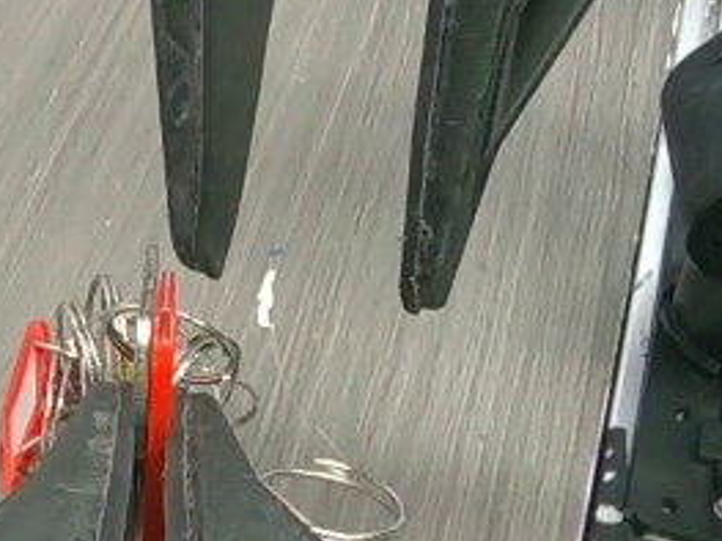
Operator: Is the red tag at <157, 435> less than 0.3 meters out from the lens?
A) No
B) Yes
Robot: B)
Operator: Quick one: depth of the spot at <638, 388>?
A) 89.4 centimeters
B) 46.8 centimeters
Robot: B)
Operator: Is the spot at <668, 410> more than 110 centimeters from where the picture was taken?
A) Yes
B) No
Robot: B)
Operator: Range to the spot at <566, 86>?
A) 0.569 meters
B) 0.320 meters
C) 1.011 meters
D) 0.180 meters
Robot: A)
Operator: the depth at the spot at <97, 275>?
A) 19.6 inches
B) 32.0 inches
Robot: A)
